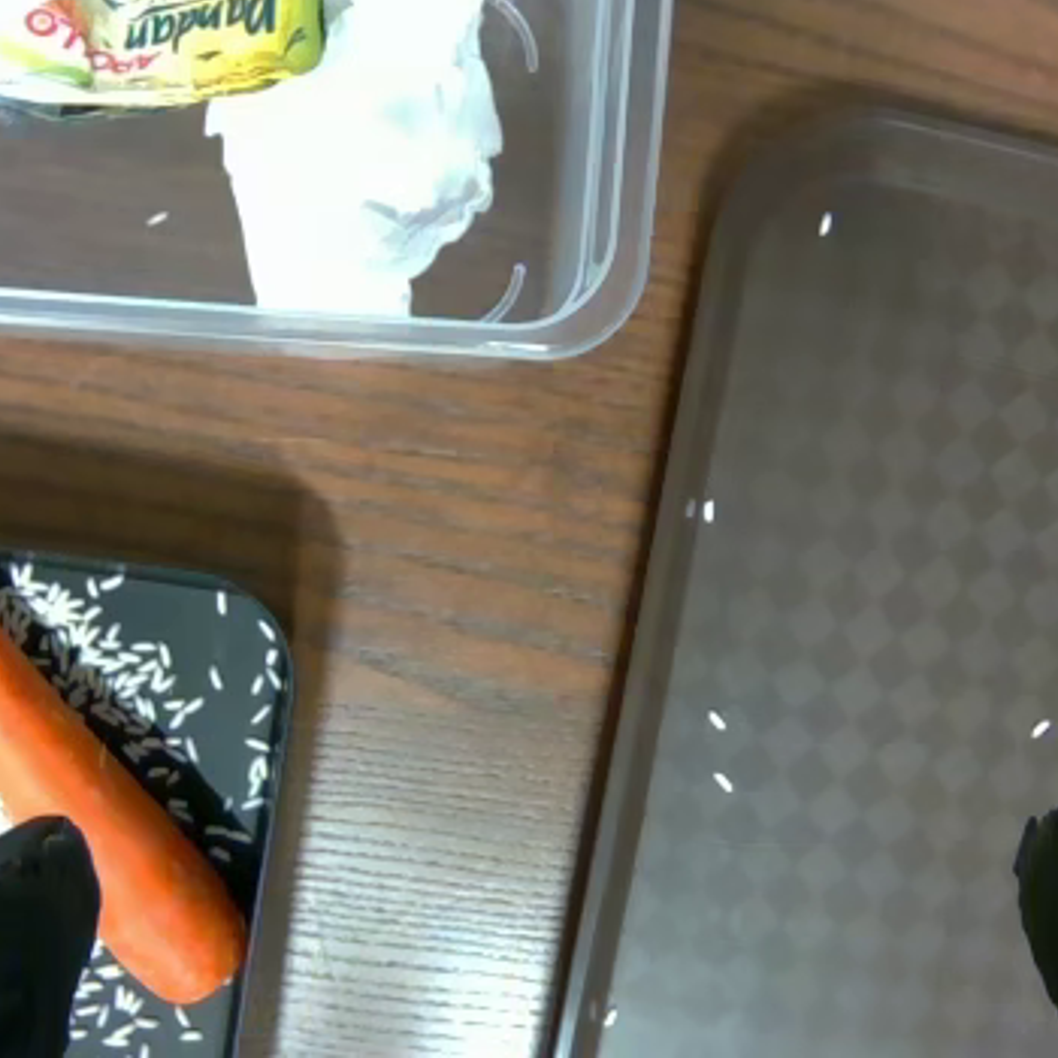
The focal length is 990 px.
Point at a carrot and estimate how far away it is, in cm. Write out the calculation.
Pixel: (173, 923)
Opposite edges: (5, 803), (90, 735)
Size in pixels = sqrt((90 - 5)^2 + (803 - 735)^2) = 109 px
Physical size: about 2.6 cm
Depth = focal length * physical size / size in pixels = 990 * 2.6 / 109 = 23.6 cm
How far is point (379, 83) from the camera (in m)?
0.244
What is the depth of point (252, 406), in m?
0.270
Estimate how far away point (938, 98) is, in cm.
28.6
